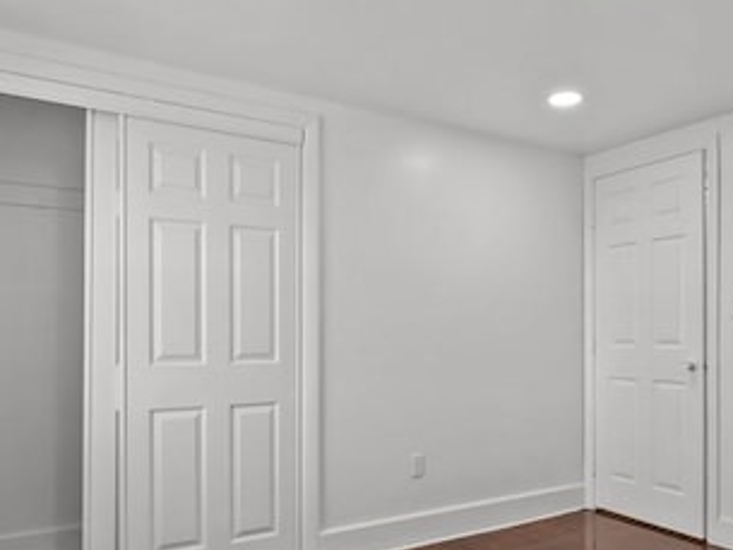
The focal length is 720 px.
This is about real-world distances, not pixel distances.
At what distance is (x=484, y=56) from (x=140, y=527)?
2.44 meters

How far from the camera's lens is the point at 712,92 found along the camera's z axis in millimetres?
3313

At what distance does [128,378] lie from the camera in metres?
3.09

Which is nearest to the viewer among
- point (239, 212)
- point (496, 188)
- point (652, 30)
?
point (652, 30)

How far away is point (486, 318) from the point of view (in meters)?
4.06

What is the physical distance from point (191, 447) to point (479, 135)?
2287 millimetres

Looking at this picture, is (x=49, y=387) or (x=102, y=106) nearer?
(x=102, y=106)

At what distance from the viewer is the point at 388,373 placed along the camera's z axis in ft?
12.1

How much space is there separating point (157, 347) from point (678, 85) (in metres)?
2.61

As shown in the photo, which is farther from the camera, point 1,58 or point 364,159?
point 364,159

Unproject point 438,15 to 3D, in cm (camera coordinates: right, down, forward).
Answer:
(27, -92, 265)

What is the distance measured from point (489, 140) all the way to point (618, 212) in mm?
915

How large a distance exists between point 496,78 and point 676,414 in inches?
81.5

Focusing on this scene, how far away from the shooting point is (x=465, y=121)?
12.8ft

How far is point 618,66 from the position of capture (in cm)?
304

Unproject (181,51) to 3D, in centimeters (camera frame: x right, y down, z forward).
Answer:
(-72, -89, 307)

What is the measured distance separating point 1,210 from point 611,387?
343cm

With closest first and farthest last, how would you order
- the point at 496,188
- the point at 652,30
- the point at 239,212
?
the point at 652,30 < the point at 239,212 < the point at 496,188

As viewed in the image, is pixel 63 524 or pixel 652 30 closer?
pixel 652 30

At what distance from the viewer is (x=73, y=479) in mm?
3717

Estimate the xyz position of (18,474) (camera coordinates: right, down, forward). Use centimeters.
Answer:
(-167, 98, 360)

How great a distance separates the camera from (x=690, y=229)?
12.3 ft

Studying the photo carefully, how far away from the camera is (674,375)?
12.5ft
